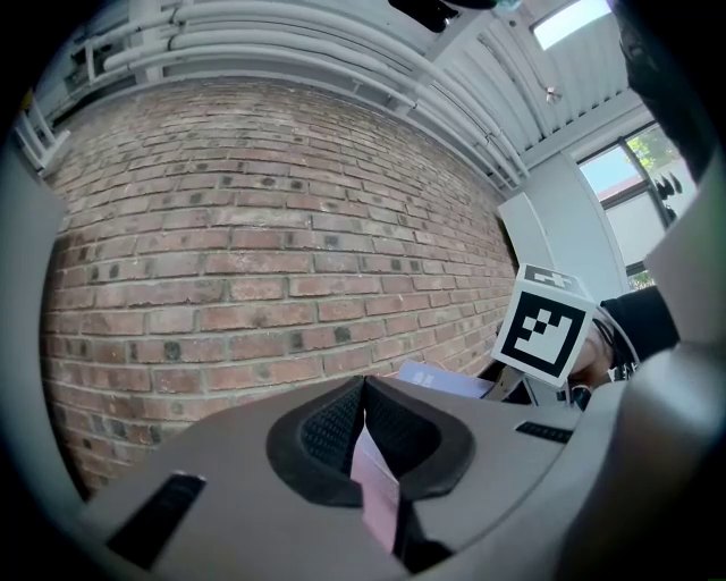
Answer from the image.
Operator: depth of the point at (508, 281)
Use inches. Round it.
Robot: 39 in
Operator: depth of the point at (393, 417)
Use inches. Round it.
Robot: 3 in
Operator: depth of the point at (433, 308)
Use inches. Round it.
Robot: 22 in
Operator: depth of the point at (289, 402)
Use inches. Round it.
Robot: 3 in
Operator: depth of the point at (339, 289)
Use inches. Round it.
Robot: 16 in
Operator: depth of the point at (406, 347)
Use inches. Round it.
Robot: 18 in
